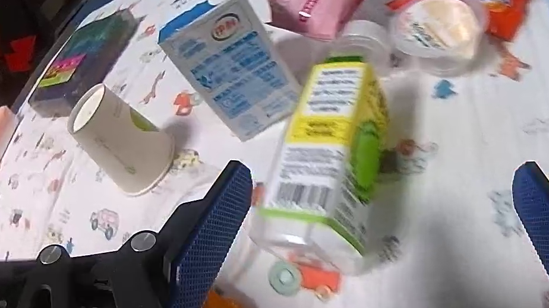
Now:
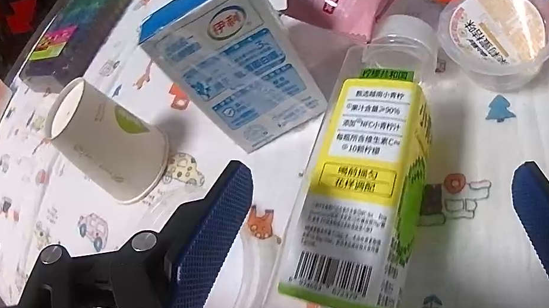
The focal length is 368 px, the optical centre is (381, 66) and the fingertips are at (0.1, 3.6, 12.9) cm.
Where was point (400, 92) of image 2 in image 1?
[354, 69]
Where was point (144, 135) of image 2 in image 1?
[154, 134]
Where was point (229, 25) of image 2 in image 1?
[227, 29]
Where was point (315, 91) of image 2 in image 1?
[295, 85]
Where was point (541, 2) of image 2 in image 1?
[474, 2]
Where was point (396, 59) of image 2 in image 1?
[354, 51]
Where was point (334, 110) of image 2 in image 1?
[306, 86]
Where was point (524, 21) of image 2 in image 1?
[459, 18]
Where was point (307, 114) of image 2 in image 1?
[290, 105]
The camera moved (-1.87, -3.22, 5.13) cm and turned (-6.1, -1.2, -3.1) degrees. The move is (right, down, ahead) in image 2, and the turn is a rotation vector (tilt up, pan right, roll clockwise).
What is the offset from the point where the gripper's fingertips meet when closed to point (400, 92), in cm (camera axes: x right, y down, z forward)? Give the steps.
In image 1: (354, 69)
Lens distortion: small
With the camera's turn undone = (354, 69) rotated by (6.1, 1.2, 3.1) degrees = (363, 28)
Parallax in y = 28 - 92 = -64 px
Pixels from centre = 28 - 66 = -38 px
Depth = (focal length × move down - pixels from centre × move ahead) / parallax = (368 × (-3.22) - (-38) × 5.13) / (-64) = (-1184.96 - (-194.94)) / (-64) = -990.02 / (-64) = 15.5 cm
Right of the camera = (x - centre x) × depth / focal length = (400 - 381) × 15.5 / 368 = 0.8 cm
Down from the camera = (y - centre y) × depth / focal length = (92 - 66) × 15.5 / 368 = 1.1 cm
Offset = (right, down, depth) - fingertips = (0.8, 1.1, 15.5) - (0.1, 3.6, 12.9) = (0.7, -2.5, 2.6) cm
Between the fingers? no
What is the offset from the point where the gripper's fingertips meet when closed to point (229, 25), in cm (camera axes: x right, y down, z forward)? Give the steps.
In image 1: (227, 29)
Lens distortion: small
With the camera's turn undone = (227, 29) rotated by (6.1, 1.2, 3.1) degrees = (237, -19)
Parallax in y = -19 - 25 = -44 px
Pixels from centre = -19 - 66 = -85 px
Depth = (focal length × move down - pixels from centre × move ahead) / parallax = (368 × (-3.22) - (-85) × 5.13) / (-44) = (-1184.96 - (-436.05)) / (-44) = -748.91 / (-44) = 17.0 cm
Right of the camera ≈ -7.5 cm
Down from the camera ≈ -2.0 cm
Offset = (right, down, depth) - fingertips = (-7.5, -2.0, 17.0) - (0.1, 3.6, 12.9) = (-7.6, -5.6, 4.1) cm
Between the fingers? no
